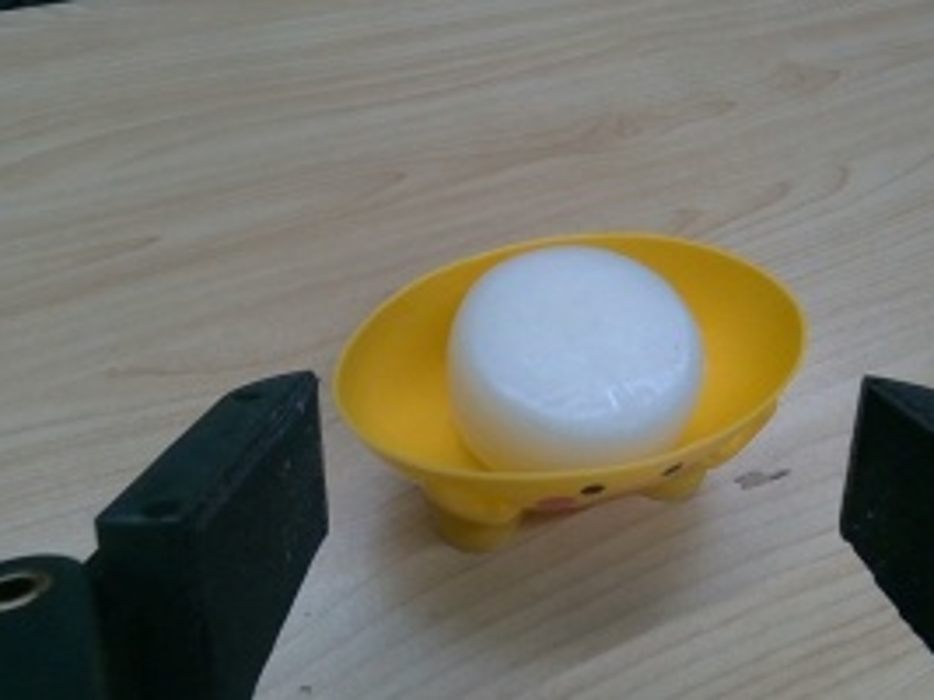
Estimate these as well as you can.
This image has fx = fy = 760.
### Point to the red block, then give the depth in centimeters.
not in the image

### distance from camera to the yellow bowl at pixel (x=750, y=334) in centimeters? Leave out the unit.
21.9

### Work out how far the white round block is from the camera's viewpoint. [centimeters] Leave out the unit.
18.5

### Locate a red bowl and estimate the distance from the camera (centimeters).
can't see any red bowl

